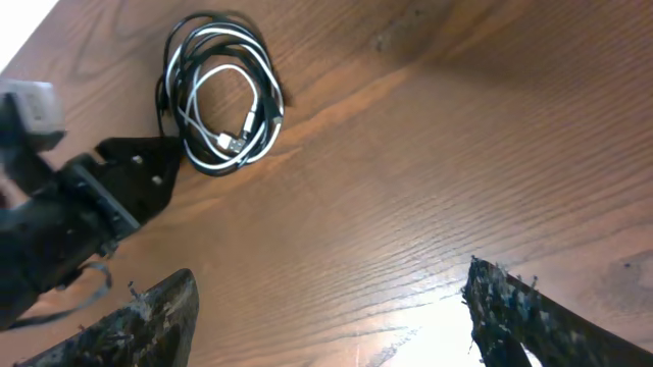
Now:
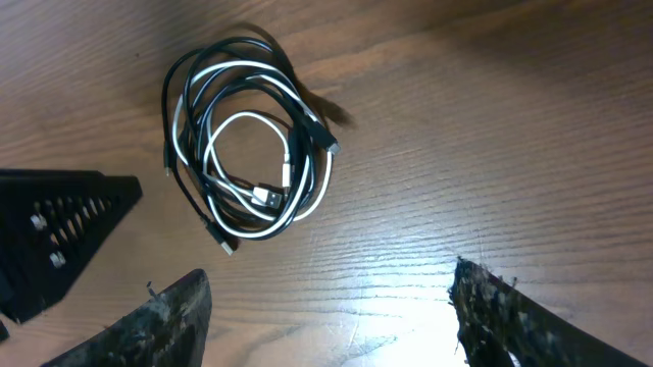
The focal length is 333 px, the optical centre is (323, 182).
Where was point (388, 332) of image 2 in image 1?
[387, 347]
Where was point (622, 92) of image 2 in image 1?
[503, 107]
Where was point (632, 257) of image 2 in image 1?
[554, 231]
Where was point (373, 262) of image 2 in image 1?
[359, 285]
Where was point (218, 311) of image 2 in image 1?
[240, 363]
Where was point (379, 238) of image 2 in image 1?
[358, 262]
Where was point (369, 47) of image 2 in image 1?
[316, 114]
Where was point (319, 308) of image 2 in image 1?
[325, 338]
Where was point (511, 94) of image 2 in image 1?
[427, 125]
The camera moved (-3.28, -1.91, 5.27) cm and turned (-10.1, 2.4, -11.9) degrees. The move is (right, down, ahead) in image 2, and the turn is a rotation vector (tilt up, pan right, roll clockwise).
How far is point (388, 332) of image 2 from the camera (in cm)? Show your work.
Same point in image 1: (387, 347)
Lens distortion: small
Corrected for the turn = (387, 347) rotated by (10.1, -2.4, 11.9) degrees = (342, 286)
Disparity in x = 342 - 388 = -46 px
Pixels from centre = 342 - 323 = 19 px
Depth = (focal length * move right - pixels from centre * move ahead) / disparity = (333 * (-3.28) - 19 * 5.27) / (-46) = (-1092.24 - 100.13) / (-46) = -1192.37 / (-46) = 25.9 cm
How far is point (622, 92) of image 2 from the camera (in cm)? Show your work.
Same point in image 1: (503, 107)
Lens distortion: small
Corrected for the turn = (503, 107) rotated by (10.1, -2.4, 11.9) degrees = (511, 84)
Disparity in x = 511 - 622 = -111 px
Pixels from centre = 511 - 323 = 188 px
Depth = (focal length * move right - pixels from centre * move ahead) / disparity = (333 * (-3.28) - 188 * 5.27) / (-111) = (-1092.24 - 990.76) / (-111) = -2083 / (-111) = 18.8 cm
